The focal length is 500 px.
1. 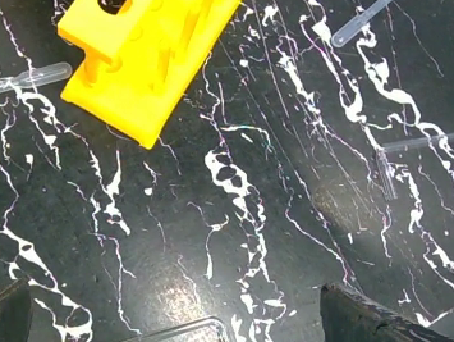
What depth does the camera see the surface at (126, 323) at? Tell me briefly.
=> Somewhere near 33.9 cm.
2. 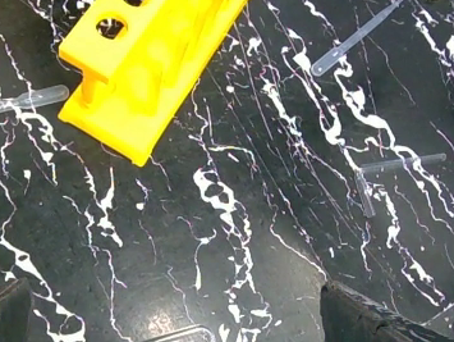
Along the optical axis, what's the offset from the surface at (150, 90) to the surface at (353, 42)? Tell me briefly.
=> Roughly 9.4 cm farther from the camera.
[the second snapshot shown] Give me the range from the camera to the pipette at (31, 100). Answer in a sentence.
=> The pipette at (31, 100) sits about 39.6 cm away.
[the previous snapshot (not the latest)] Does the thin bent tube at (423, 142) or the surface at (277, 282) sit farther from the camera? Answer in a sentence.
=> It's the thin bent tube at (423, 142).
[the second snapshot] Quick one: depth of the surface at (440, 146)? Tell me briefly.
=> 49.3 cm, roughly.
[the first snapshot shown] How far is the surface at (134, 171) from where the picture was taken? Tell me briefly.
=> Approximately 37.5 cm.
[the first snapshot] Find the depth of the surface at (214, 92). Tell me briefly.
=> Roughly 41.1 cm.
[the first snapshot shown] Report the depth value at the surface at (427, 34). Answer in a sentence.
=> It's 48.1 cm away.
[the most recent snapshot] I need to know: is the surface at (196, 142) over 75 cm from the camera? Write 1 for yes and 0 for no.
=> 0
